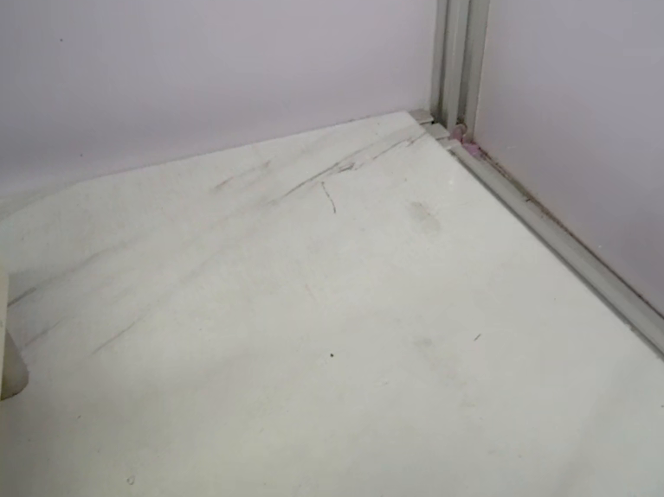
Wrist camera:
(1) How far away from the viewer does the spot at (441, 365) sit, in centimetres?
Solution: 29.4 centimetres.
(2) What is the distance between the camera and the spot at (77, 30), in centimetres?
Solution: 42.3 centimetres.
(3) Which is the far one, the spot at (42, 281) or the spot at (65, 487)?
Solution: The spot at (42, 281).
